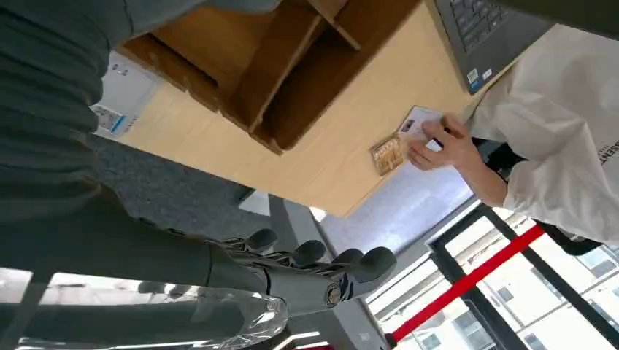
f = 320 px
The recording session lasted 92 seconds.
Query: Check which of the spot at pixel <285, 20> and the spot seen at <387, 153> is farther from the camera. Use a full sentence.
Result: Of the two, the spot at pixel <285, 20> and the spot seen at <387, 153>, the farther is the spot seen at <387, 153>.
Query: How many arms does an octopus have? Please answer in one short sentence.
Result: An octopus has eight arms.
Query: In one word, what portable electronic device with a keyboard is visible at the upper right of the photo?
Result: Laptop
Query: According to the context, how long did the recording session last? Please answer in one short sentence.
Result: The recording session lasted 92 seconds.
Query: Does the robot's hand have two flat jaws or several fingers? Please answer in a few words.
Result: Several fingers
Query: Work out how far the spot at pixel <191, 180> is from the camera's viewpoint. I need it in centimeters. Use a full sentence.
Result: The camera sees the spot at pixel <191, 180> at a depth of 140.7cm.
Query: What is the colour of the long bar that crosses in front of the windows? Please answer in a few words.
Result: Bright red
